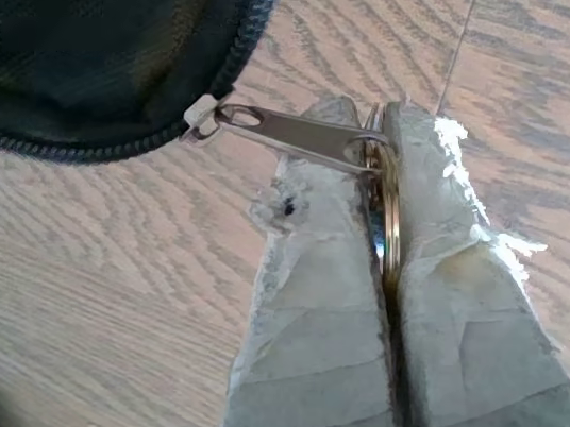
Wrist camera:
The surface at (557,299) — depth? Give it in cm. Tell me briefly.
The range from the camera to the surface at (557,299) is 30.1 cm.
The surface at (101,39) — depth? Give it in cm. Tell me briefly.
The range from the camera to the surface at (101,39) is 12.4 cm.
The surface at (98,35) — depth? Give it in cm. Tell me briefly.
The range from the camera to the surface at (98,35) is 12.4 cm.
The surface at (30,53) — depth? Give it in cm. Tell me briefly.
The range from the camera to the surface at (30,53) is 12.7 cm.
